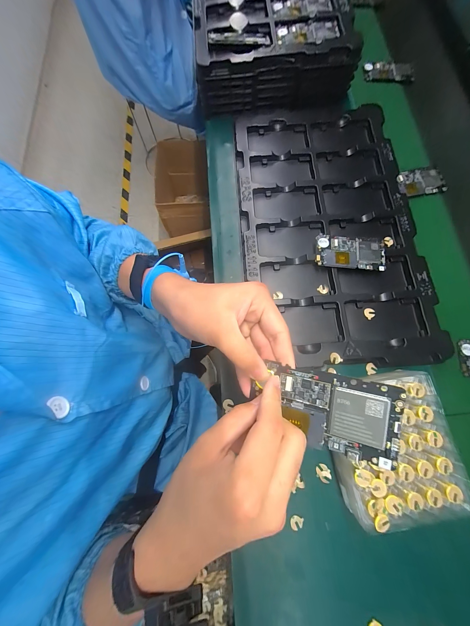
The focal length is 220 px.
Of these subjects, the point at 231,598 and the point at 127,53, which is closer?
the point at 231,598

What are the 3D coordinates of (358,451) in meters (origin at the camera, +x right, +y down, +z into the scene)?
(0.103, 0.116, 0.183)

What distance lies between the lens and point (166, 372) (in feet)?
1.242

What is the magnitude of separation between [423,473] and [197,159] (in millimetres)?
1285

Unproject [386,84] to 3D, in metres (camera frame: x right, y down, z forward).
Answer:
(0.384, -0.578, 0.555)

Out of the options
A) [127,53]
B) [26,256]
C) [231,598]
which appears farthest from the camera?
[127,53]

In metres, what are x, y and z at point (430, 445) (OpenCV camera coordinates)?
(0.260, 0.176, 0.292)

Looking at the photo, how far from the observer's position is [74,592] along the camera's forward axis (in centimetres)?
21.0

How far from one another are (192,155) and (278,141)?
2.500ft

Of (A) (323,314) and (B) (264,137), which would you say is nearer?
(A) (323,314)

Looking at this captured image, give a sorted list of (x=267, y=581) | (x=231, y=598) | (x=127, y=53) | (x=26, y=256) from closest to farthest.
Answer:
1. (x=26, y=256)
2. (x=267, y=581)
3. (x=231, y=598)
4. (x=127, y=53)

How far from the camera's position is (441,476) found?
0.941 ft

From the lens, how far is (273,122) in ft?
1.605

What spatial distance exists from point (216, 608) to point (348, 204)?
853 mm

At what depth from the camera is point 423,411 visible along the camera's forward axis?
30.0 cm

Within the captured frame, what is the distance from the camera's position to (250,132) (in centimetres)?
49.0

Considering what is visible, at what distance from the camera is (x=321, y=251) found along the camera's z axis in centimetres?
40.5

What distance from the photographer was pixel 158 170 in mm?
1232

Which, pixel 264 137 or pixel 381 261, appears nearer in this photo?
pixel 381 261

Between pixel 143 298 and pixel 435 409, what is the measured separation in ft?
1.386

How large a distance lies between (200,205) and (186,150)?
394 mm

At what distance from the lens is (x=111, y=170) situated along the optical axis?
4.187ft

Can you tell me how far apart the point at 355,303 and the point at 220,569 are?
598mm
